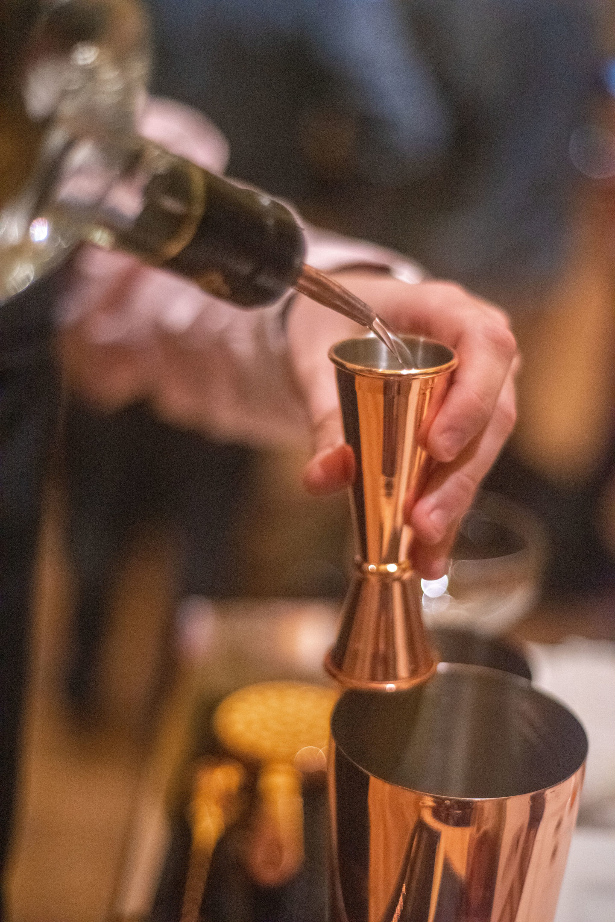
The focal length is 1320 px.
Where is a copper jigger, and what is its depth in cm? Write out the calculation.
Position in the image: (380, 508)
Endpoints: (377, 688), (405, 337)
Span in the image = √((405 - 377)² + (688 - 337)²) = 352 px
Physical span ≈ 11.5 cm
Depth = focal length · physical span / span in the image = 1320 · 11.5 / 352 = 43.1 cm
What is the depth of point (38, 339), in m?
0.58
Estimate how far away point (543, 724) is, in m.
0.43
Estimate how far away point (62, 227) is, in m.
0.48
